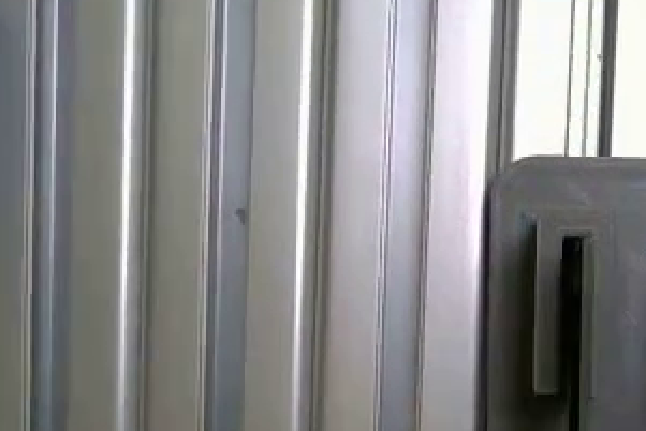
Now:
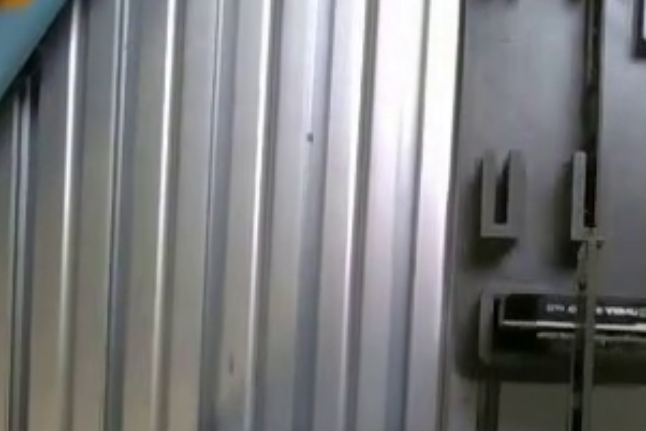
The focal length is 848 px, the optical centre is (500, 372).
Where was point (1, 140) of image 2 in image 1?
out of view
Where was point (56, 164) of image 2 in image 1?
out of view
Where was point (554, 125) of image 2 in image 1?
out of view
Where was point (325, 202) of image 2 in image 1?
out of view
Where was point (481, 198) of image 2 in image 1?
out of view
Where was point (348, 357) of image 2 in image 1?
out of view
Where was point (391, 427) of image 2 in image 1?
out of view
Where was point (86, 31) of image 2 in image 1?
out of view
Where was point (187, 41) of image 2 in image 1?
out of view
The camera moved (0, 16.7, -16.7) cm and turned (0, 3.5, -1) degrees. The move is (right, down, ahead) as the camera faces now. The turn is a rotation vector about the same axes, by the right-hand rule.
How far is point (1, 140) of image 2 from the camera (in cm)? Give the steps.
Same point in image 1: out of view, so can't triangulate
Depth ≈ 35.0 cm
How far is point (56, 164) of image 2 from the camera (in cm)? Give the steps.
Same point in image 1: out of view, so can't triangulate
Depth ≈ 35.2 cm
